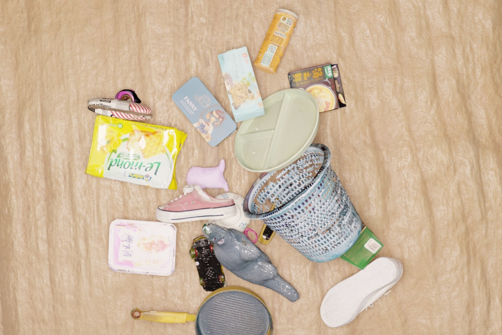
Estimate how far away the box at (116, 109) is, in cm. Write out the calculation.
Endpoints: (87, 102), (152, 115)
Real span ≈ 16.2 cm
Apparent span = √((152 − 87)² + (115 − 102)²) = 66 px
Focal length ≈ 440 px
Distance from the camera = focal length × real span ÷ apparent span = 440 × 16.2 ÷ 66 = 108.0 cm
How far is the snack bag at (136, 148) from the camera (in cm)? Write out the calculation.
Endpoints: (91, 144), (176, 160)
Real span ≈ 22.0 cm
Apparent span = √((176 − 91)² + (160 − 144)²) = 86 px
Distance from the camera = focal length × real span ÷ apparent span = 440 × 22.0 ÷ 86 = 112.6 cm
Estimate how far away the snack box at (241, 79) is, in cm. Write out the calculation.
Endpoints: (231, 49), (251, 118)
Real span ≈ 17.4 cm
Apparent span = √((251 − 231)² + (118 − 49)²) = 72 px
Distance from the camera = focal length × real span ÷ apparent span = 440 × 17.4 ÷ 72 = 106.3 cm
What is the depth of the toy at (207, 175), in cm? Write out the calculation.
Endpoints: (186, 181), (227, 182)
Real span ≈ 10.3 cm
Apparent span = √((227 − 186)² + (182 − 181)²) = 41 px
Distance from the camera = focal length × real span ÷ apparent span = 440 × 10.3 ÷ 41 = 110.5 cm
